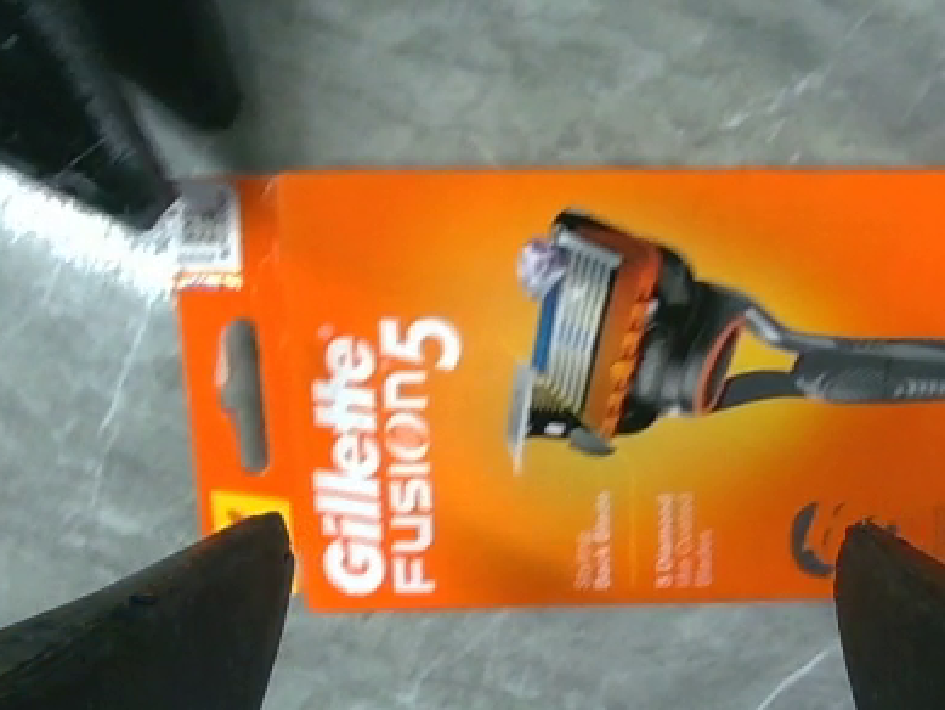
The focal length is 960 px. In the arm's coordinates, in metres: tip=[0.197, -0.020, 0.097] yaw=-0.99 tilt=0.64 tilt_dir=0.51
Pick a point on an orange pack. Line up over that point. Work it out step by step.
Orange pack: at (579, 385)
Going straight down, the gripper lands at: (554, 433)
Error right in the image ≈ 0.006 m
Error up in the image ≈ 0.011 m
Image right, in the arm's axes = (cos(yaw), sin(yaw)) = (cos(-0.99), sin(-0.99)) = (0.549, -0.836)
Image up, in the arm's axes = (-sin(yaw), cos(yaw)) = (0.836, 0.549)
Move = error right × image right + error up × image up = 0.006 × (0.549, -0.836) + 0.011 × (0.836, 0.549) = (0.012, 0.001) m
New position = tip + move = (0.197, -0.020) + (0.012, 0.001) = (0.209, -0.019) m
Distance to move = √(0.012² + 0.001²) = 0.012 m
Lined up before moving (within 0.02 m)? 0.012 < 0.02, so yes
